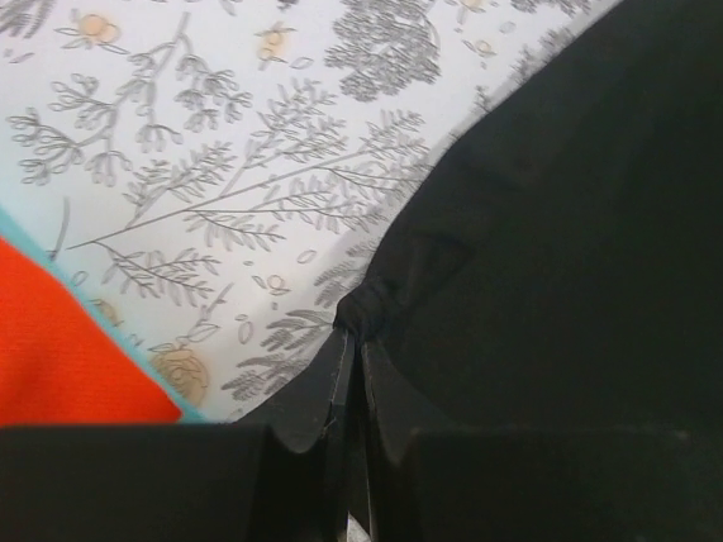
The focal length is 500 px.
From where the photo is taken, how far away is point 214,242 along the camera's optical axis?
0.21m

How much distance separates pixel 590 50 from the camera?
0.22 m

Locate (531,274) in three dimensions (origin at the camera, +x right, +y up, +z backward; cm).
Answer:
(6.9, -0.1, -20.2)

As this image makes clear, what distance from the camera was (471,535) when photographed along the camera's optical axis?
0.094 feet

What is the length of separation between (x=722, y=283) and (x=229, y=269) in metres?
0.20

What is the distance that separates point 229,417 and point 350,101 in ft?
0.47

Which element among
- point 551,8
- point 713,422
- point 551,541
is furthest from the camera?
point 551,8

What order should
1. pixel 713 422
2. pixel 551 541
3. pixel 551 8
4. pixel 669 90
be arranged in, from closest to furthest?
pixel 551 541, pixel 713 422, pixel 669 90, pixel 551 8

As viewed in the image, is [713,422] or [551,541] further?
[713,422]

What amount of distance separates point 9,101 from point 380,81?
160 millimetres

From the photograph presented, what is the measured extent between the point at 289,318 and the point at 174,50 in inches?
5.15

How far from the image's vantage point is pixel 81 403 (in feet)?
0.46

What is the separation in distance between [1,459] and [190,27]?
234mm

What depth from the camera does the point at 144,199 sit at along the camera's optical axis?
20.7 cm

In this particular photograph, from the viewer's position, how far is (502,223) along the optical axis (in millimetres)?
206

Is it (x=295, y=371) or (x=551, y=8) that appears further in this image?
(x=551, y=8)

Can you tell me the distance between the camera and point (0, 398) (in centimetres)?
13.3

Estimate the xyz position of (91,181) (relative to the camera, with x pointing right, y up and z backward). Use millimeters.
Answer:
(-113, 37, -206)

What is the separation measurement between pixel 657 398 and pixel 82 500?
216mm

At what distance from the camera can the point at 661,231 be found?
0.673 ft

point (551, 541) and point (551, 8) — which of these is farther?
point (551, 8)

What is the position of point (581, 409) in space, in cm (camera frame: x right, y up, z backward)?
(8.7, -5.5, -19.4)

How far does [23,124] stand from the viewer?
208 mm
